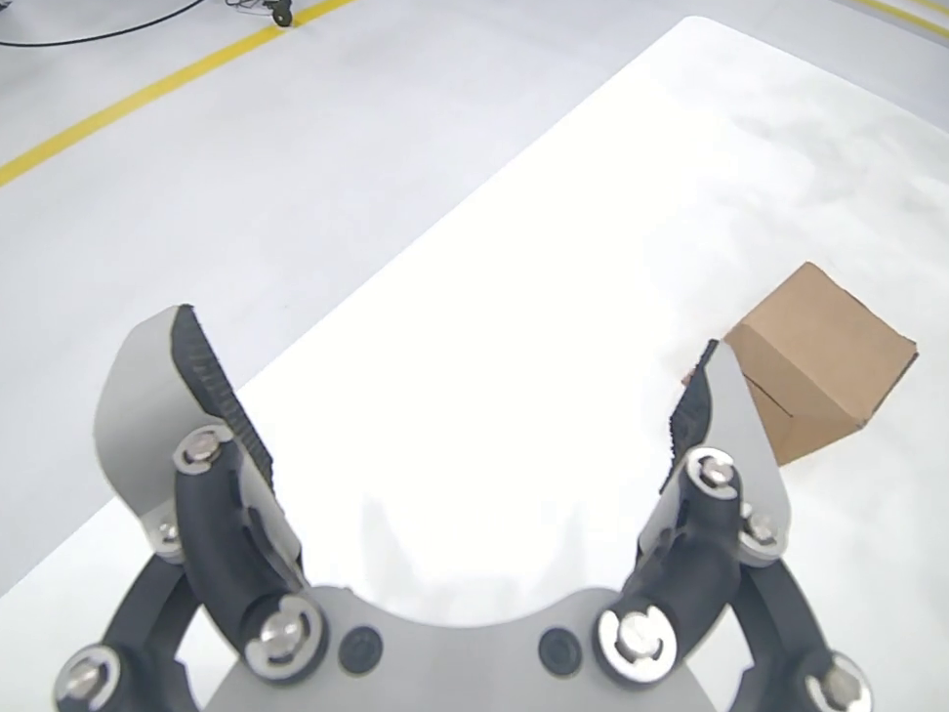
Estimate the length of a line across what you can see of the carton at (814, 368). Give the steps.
Physical span: about 8.3 cm
Opposite edges: (757, 304), (865, 424)
Apparent span = sqrt((865 - 757)^2 + (424 - 304)^2) = 161 px
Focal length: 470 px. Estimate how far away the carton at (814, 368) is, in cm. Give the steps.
Depth = focal length * physical span / apparent span = 470 * 8.3 / 161 = 24.2 cm
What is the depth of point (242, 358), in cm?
99.6
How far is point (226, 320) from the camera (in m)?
1.045
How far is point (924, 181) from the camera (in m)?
0.484
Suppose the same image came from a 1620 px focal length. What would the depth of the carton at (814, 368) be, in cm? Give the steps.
Depth = focal length * physical span / apparent span = 1620 * 8.3 / 161 = 83.5 cm
